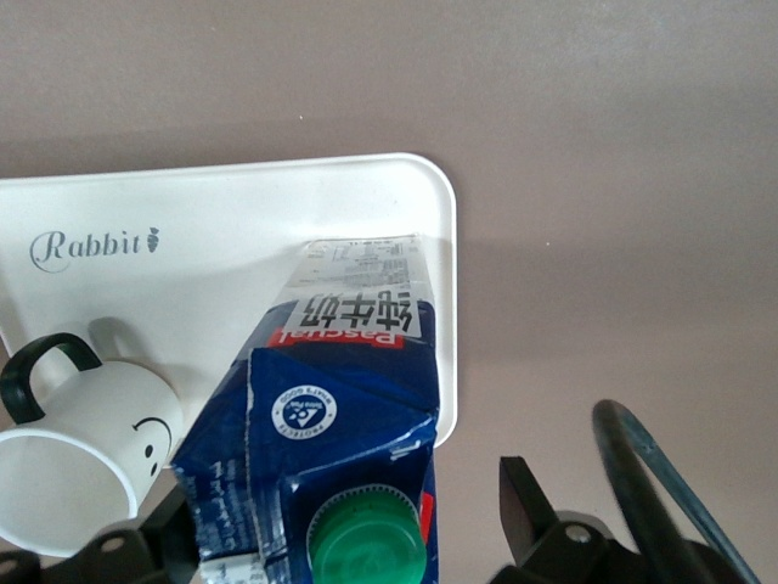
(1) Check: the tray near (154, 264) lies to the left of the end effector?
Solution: Yes
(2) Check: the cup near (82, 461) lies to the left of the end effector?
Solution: Yes
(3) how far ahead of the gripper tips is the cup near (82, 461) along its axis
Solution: Estimated 15.0cm.
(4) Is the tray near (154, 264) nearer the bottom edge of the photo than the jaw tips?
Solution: No.
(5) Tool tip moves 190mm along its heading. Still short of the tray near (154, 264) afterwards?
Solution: No
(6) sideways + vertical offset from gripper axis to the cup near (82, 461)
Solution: Go 20.0cm left and 7.3cm down.
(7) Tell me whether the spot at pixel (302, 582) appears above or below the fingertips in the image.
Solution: In the image, the spot at pixel (302, 582) is below the fingertips.
